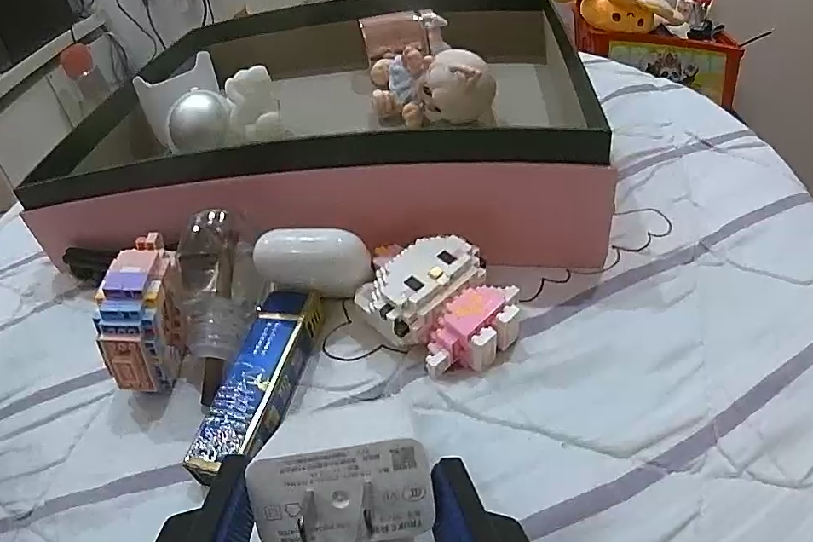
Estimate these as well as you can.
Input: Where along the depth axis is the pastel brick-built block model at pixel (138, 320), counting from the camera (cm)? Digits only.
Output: 16.7
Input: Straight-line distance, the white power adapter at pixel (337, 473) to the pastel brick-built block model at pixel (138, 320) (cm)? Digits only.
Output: 9.5
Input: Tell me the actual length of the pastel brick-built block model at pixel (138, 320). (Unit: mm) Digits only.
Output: 52
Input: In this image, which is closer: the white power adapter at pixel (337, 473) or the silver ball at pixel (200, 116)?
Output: white power adapter
